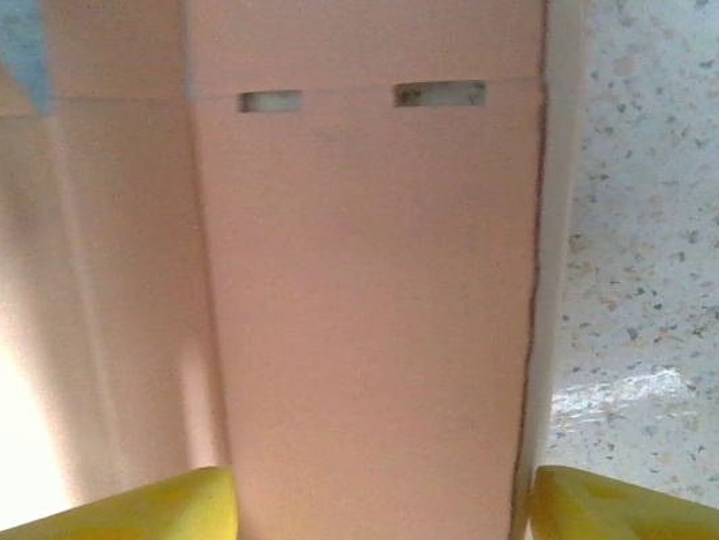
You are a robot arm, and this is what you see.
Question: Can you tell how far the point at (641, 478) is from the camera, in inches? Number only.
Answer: 5.5

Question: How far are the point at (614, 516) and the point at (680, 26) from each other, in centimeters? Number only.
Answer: 10.2

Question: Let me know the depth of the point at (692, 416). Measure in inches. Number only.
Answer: 5.2

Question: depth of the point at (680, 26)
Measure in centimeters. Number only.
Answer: 11.2

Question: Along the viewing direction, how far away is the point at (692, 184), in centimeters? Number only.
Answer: 11.9

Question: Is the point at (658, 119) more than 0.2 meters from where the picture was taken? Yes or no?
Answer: No

